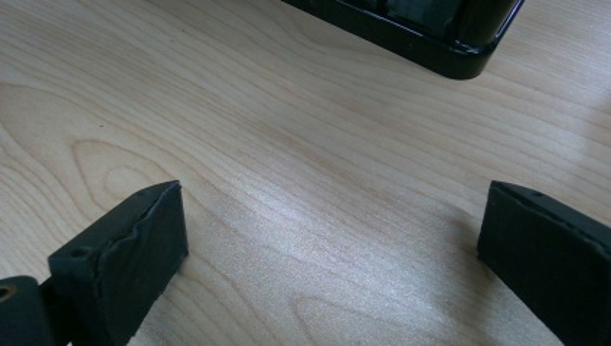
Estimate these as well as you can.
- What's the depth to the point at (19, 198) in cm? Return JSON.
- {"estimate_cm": 10.4}
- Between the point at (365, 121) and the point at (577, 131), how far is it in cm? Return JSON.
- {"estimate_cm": 7.9}
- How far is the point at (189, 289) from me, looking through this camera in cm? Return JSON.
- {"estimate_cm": 9.1}
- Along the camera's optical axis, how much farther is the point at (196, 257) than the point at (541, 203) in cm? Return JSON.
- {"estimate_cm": 2.9}
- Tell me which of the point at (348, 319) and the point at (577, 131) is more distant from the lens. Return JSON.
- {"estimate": "point at (577, 131)"}
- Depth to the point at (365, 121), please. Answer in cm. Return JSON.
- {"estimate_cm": 11.8}
